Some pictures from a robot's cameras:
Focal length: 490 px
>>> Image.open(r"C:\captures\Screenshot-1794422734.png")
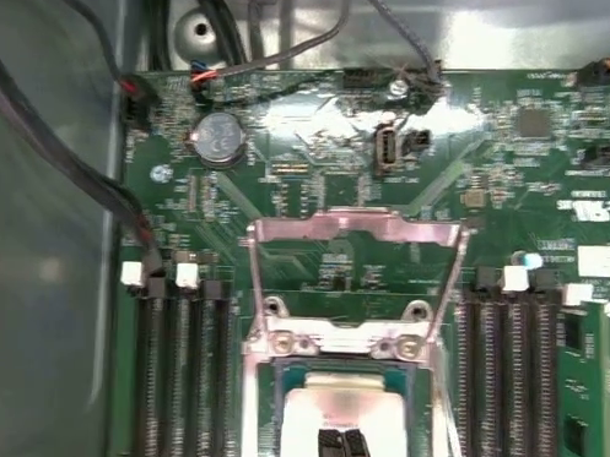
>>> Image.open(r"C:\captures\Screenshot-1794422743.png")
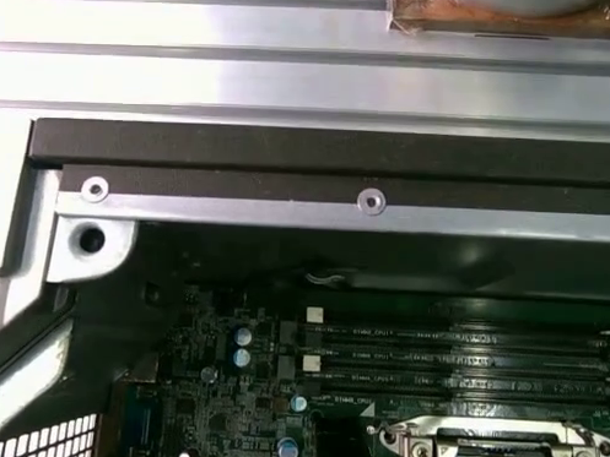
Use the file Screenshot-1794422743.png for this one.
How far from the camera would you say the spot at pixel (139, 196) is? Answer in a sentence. The camera is 86 millimeters from the spot at pixel (139, 196).
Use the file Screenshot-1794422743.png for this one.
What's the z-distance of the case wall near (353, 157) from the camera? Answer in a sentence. The depth is 88 millimeters.
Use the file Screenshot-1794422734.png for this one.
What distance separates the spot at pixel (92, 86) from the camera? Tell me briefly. Roughly 174 millimeters from the viewpoint.
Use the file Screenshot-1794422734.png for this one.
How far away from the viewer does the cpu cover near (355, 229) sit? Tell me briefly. Roughly 190 millimeters from the viewpoint.
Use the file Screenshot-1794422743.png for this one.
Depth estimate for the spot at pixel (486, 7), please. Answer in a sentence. The spot at pixel (486, 7) sits about 285 millimeters away.
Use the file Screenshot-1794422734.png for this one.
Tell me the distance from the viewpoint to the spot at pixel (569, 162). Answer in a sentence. Its depth is about 191 millimeters.
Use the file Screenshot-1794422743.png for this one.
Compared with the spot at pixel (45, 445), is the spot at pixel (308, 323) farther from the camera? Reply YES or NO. YES
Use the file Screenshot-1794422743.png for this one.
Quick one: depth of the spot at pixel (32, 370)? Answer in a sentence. It's about 93 millimeters away.
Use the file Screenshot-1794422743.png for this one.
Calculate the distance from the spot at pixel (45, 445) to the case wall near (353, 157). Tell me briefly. About 129 millimeters.
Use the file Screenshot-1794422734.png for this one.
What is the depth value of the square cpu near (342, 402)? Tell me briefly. 177 millimeters, roughly.
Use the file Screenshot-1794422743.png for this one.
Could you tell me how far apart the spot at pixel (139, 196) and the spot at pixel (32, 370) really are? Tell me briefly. About 42 millimeters apart.
